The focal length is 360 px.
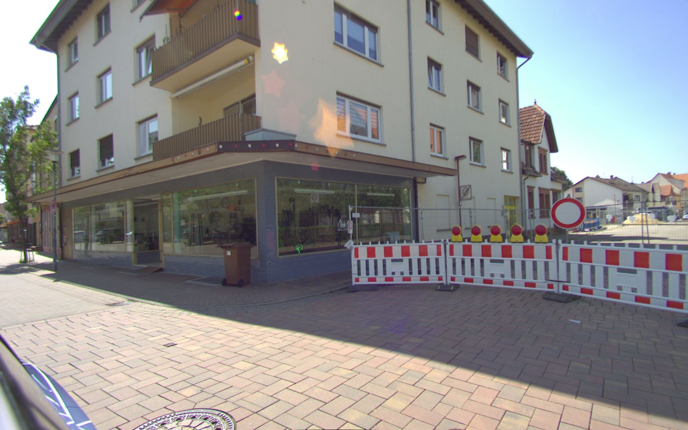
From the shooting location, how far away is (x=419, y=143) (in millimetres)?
14643

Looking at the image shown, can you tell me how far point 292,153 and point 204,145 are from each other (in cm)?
288

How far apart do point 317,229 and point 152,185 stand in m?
6.47

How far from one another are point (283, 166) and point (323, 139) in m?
1.76

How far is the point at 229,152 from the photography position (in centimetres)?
816

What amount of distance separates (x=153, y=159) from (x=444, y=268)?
10159mm

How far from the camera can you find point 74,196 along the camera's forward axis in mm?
16710

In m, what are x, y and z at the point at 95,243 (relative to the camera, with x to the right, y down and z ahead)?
(-11.58, 1.37, 17.01)

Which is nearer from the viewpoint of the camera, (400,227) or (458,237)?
(400,227)

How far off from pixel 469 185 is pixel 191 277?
12.0m

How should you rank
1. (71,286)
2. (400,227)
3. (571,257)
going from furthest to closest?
(400,227) > (71,286) > (571,257)

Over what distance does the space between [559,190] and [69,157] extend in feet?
113

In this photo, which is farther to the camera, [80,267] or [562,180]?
[562,180]

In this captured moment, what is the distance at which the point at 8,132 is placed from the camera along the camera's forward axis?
18.8 metres

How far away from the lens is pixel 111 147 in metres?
15.4

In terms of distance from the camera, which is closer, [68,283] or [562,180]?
[68,283]

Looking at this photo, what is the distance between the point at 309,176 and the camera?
406 inches

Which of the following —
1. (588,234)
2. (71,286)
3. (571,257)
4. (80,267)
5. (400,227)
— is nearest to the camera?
(571,257)

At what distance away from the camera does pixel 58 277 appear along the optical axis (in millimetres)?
12299

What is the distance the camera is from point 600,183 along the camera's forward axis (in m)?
75.7

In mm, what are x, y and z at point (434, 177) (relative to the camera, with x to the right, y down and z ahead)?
(4125, -1497, 15388)

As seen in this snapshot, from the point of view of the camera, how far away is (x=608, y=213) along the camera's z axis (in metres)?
54.3

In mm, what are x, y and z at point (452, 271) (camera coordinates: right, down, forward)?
(3605, 1773, 11313)
